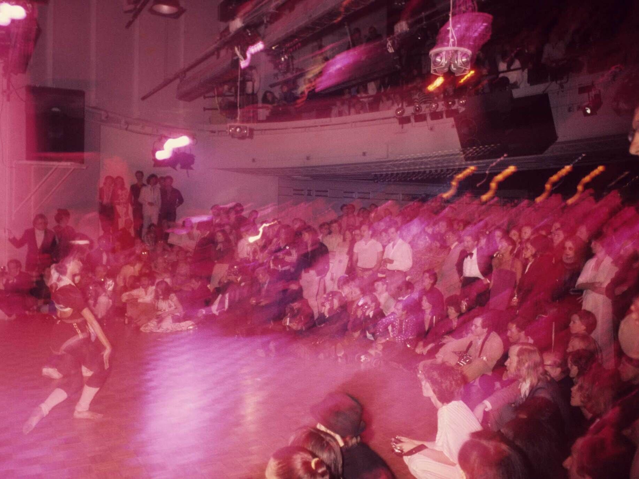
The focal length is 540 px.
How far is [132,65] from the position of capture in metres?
11.5

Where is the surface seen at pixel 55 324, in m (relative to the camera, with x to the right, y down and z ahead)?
(-2.02, 0.65, 4.19)

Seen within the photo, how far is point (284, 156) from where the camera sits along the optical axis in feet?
39.1

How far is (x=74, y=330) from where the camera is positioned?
409 centimetres

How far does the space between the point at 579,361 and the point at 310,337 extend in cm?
358

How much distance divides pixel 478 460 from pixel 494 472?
0.08 meters

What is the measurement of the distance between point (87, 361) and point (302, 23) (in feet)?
15.1

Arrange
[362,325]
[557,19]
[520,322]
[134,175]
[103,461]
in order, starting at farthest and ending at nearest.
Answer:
[134,175] → [557,19] → [362,325] → [520,322] → [103,461]

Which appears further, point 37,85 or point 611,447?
point 37,85

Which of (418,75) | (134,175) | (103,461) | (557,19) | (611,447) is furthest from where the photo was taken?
(134,175)

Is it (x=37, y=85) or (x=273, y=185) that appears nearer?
(x=37, y=85)

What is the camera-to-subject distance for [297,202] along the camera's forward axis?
42.8 feet

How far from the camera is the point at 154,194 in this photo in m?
11.4

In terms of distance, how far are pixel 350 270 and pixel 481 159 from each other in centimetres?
303

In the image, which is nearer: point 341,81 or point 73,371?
point 73,371

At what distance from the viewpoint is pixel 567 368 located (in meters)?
3.88

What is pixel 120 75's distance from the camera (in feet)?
36.9

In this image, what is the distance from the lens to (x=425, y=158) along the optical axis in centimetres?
966

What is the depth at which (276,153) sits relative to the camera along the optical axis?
12.1 meters

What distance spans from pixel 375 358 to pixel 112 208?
6818mm

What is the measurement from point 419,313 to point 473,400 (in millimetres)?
1803

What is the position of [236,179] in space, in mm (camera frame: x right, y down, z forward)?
(-1990, -1435, 13061)

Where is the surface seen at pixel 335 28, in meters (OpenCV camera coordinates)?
(0.36, -4.80, 12.35)
